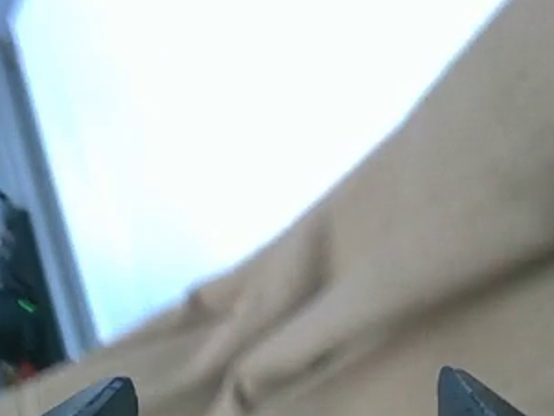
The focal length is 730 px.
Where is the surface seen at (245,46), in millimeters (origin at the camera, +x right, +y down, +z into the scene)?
(-16, -85, 404)

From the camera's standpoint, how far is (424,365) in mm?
250

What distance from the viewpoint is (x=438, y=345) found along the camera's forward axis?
9.74 inches

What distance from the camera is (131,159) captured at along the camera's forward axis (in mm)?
499

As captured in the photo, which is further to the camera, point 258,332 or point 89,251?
point 89,251

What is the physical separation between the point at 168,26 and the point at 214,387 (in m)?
0.246

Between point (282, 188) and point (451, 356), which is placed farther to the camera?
point (282, 188)

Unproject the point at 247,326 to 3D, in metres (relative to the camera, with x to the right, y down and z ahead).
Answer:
(-0.013, 0.052, 0.315)

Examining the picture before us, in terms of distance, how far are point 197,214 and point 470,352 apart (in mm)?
222

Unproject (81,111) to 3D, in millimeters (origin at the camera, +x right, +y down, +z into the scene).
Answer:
(-148, -72, 573)

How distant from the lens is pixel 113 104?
52.9 centimetres

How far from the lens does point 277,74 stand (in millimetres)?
378

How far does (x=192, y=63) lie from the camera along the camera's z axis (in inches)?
17.62

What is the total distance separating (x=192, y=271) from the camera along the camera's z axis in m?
0.426

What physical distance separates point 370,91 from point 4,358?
1.213 ft

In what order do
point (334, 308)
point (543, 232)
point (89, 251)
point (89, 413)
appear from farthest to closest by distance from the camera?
point (89, 251)
point (334, 308)
point (543, 232)
point (89, 413)

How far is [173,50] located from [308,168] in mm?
160

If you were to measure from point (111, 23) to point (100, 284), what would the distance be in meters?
0.186

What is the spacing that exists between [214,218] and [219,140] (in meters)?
0.043

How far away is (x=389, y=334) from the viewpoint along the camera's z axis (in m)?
0.258

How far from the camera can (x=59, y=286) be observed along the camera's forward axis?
1.847 ft

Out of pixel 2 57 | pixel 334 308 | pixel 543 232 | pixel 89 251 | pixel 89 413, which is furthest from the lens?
pixel 2 57

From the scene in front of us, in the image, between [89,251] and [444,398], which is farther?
[89,251]
